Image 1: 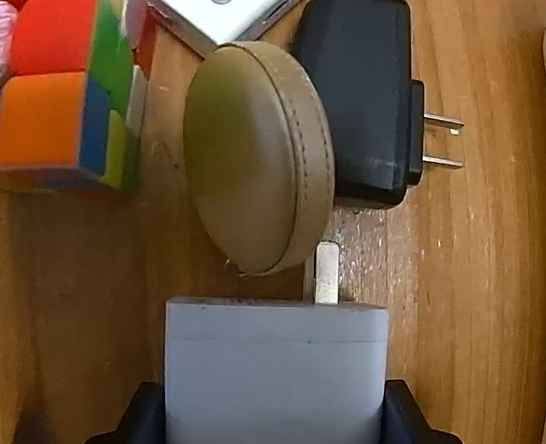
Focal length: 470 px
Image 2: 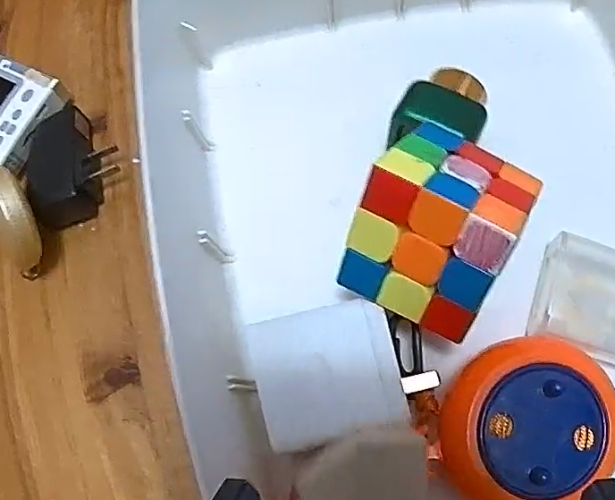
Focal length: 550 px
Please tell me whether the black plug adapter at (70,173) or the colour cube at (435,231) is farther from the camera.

black plug adapter

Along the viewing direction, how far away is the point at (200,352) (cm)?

17.9

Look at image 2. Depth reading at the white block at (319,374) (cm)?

20.8

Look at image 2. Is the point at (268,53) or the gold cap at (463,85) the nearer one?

gold cap at (463,85)

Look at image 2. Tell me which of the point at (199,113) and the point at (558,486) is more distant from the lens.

point at (199,113)

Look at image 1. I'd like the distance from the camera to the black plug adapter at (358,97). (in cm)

11.4

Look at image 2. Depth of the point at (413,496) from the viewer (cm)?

17.2

